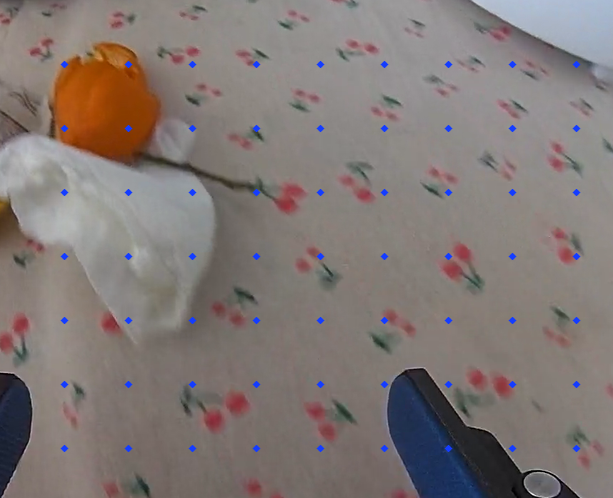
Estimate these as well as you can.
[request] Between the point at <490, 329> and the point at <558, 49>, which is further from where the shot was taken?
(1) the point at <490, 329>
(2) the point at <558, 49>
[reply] 2
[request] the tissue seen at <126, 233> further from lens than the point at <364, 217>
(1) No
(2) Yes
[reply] 1
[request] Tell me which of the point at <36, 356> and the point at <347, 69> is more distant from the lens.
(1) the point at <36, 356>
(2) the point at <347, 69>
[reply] 2
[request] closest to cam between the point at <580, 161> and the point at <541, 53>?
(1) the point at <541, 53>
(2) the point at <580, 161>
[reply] 2
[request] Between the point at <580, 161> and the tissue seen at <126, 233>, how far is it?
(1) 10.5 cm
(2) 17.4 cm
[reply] 2
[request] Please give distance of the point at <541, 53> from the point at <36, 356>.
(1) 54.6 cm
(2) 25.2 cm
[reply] 2
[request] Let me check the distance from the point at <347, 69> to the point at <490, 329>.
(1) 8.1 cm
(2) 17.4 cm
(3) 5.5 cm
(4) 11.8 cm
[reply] 4
